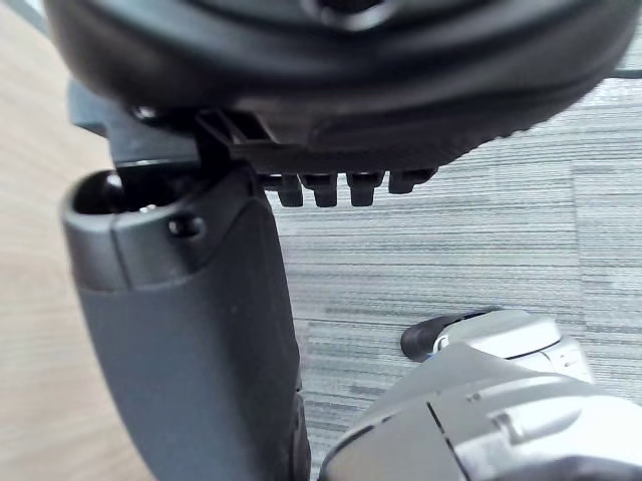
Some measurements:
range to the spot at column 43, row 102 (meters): 0.285
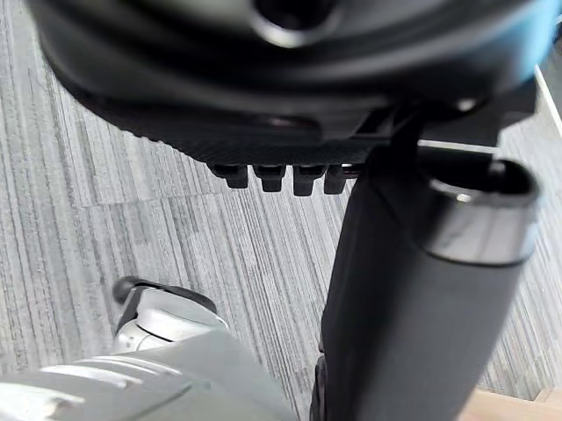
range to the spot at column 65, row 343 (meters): 0.470
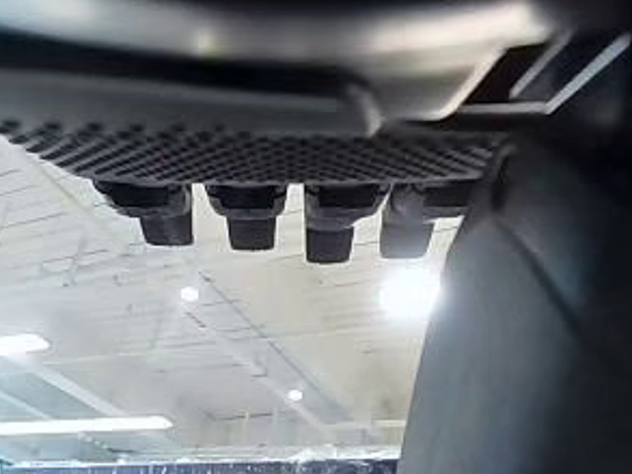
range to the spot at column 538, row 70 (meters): 0.053
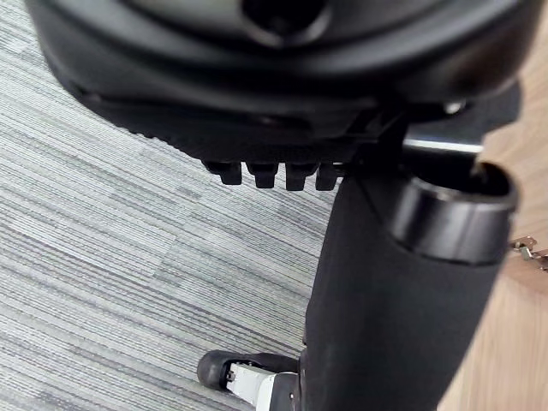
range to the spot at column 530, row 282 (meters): 0.548
